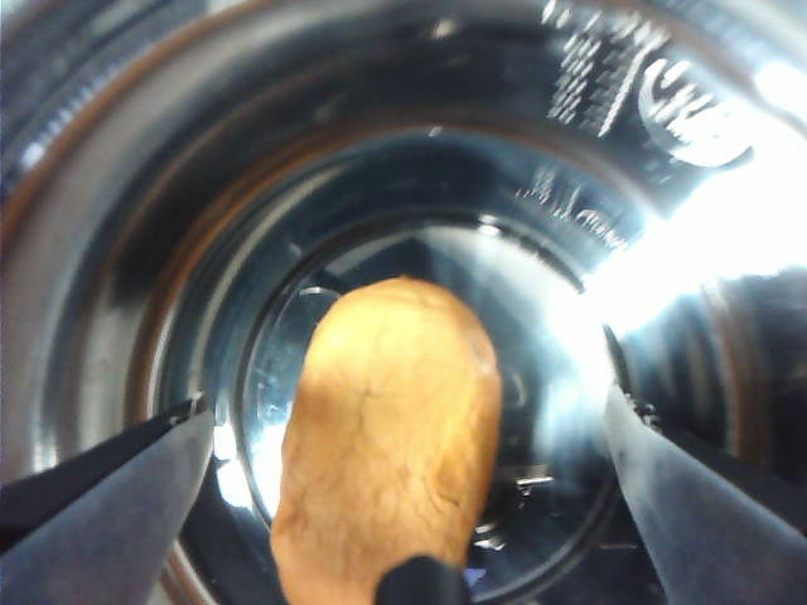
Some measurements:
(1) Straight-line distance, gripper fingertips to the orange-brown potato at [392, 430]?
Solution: My estimate: 0.3 in.
